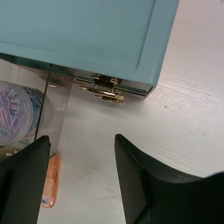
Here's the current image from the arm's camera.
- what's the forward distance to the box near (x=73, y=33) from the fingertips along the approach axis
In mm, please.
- Roughly 56 millimeters ahead of the tips.
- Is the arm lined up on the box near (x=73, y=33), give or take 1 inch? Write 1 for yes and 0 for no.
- 0
